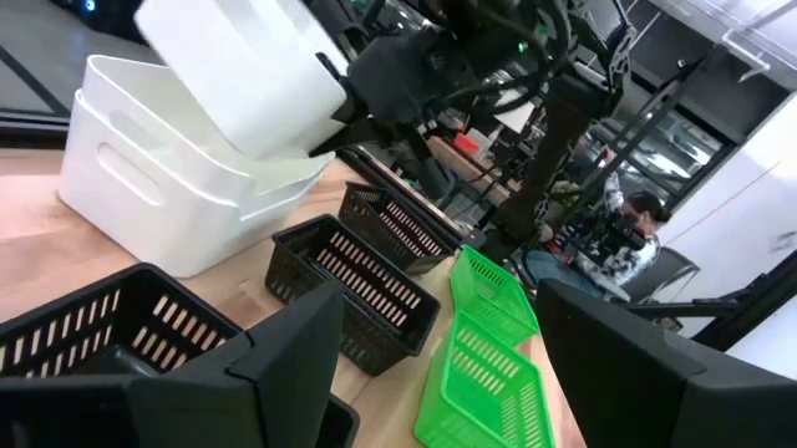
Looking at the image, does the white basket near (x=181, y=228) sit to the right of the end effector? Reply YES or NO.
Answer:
NO.
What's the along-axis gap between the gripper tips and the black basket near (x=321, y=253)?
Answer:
Close to 291 mm.
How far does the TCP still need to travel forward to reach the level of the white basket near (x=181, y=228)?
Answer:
The white basket near (x=181, y=228) is 164 mm ahead.
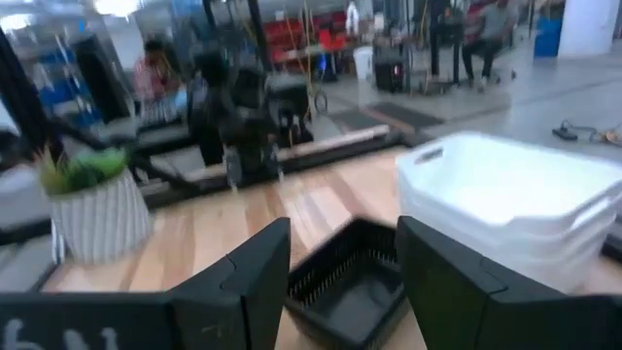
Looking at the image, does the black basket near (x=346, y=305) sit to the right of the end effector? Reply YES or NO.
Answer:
YES.
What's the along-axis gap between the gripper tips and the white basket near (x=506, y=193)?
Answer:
Close to 287 mm.
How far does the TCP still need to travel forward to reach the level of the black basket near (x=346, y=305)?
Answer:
The black basket near (x=346, y=305) is 194 mm ahead.
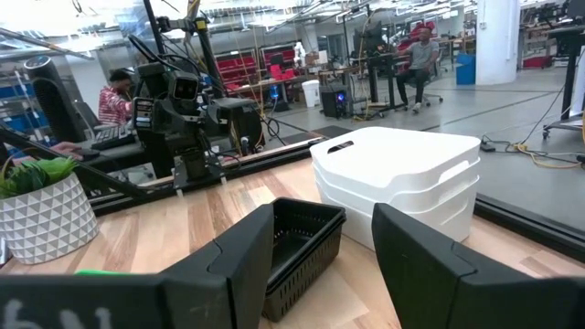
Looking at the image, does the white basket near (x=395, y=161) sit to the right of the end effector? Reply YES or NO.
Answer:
YES.
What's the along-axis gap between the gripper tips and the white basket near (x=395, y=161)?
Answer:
Close to 347 mm.
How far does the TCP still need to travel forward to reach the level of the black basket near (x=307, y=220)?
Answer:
The black basket near (x=307, y=220) is 274 mm ahead.
